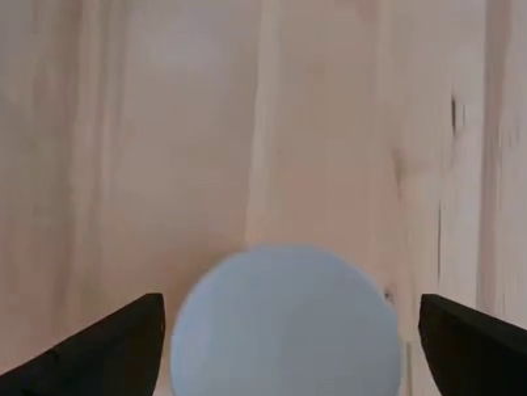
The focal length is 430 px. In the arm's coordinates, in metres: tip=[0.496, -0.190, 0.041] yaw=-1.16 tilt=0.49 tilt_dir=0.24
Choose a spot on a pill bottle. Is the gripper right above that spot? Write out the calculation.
Pill bottle: at (286, 353)
Spot straight below the gripper: (299, 309)
Gap right in the image ≈ -0.007 m
Gap up in the image ≈ -0.007 m
Image right, in the arm's axes = (cos(yaw), sin(yaw)) = (cos(-1.16), sin(-1.16)) = (0.399, -0.917)
Image up, in the arm's axes = (-sin(yaw), cos(yaw)) = (0.917, 0.399)
Move = gap right × image right + gap up × image up = -0.007 × (0.399, -0.917) + (-0.007) × (0.917, 0.399) = (-0.009, 0.004) m
New position = tip + move = (0.496, -0.190) + (-0.009, 0.004) = (0.487, -0.186) m
Length of the move = √((-0.009)² + 0.004²) = 0.010 m
Lined up (within 0.02 m)? 0.010 < 0.02, so yes
